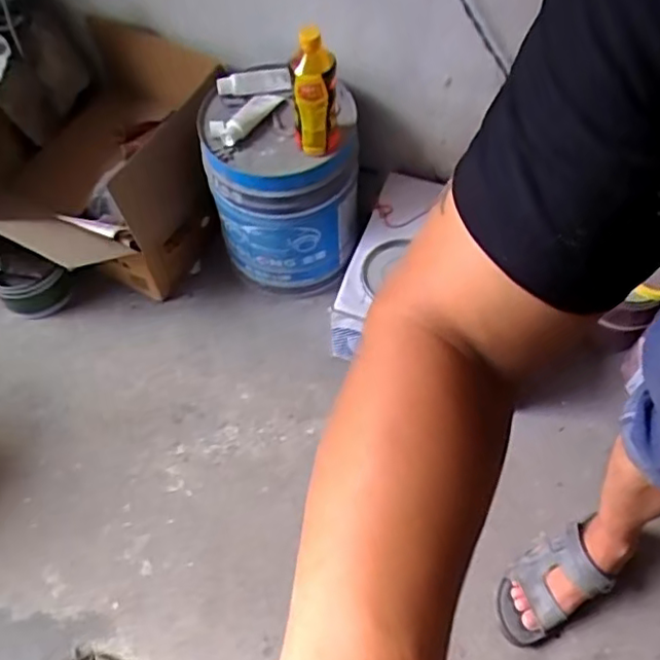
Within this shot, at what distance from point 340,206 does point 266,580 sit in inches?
24.45

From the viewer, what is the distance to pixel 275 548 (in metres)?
1.048

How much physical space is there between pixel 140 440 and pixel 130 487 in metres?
0.084

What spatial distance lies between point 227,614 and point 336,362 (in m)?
0.468

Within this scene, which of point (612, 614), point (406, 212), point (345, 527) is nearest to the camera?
point (345, 527)

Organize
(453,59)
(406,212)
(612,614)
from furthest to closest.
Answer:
(406,212) > (453,59) > (612,614)

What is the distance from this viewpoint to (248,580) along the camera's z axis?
40.04 inches

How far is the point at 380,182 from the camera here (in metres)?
1.270

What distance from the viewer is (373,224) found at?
1175 millimetres

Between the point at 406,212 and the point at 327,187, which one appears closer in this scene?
the point at 327,187

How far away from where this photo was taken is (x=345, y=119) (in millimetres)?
1041

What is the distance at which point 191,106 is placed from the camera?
1042mm

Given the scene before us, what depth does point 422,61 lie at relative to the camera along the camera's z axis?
1058 mm

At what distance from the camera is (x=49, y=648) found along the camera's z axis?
0.970 metres

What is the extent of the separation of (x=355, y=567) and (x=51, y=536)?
0.972m

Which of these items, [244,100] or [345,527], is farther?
[244,100]

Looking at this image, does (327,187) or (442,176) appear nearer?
(327,187)

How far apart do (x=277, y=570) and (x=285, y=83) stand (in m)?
0.800

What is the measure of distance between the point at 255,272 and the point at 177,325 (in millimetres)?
176

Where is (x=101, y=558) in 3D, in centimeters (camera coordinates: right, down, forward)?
(-36.6, 36.6, 104.2)

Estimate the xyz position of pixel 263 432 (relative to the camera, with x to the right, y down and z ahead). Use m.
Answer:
(-0.117, 0.181, 1.152)

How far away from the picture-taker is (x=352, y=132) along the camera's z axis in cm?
106.8

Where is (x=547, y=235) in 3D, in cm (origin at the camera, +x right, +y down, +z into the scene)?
(9.1, -3.9, 27.1)
